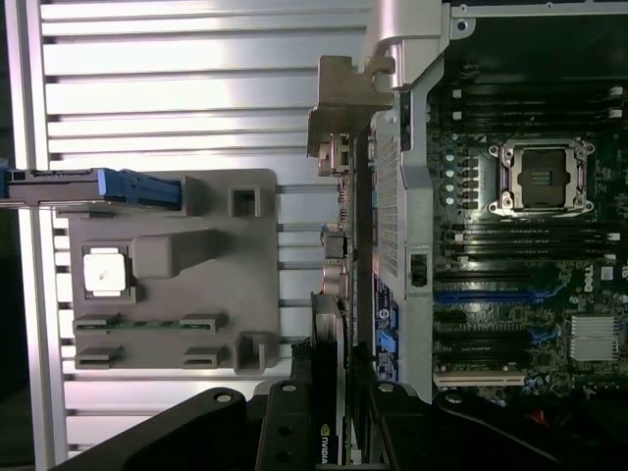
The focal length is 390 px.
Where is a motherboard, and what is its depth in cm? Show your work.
Position in the image: (528, 159)
Edge pixels: (527, 85), (527, 402)
Apparent size = 402 - 85 = 317 px
Real size ~ 31.1 cm
Depth = focal length * real size / apparent size = 390 * 31.1 / 317 = 38.3 cm
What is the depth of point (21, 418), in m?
1.342
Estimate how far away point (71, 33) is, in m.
0.401
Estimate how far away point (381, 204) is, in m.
0.329
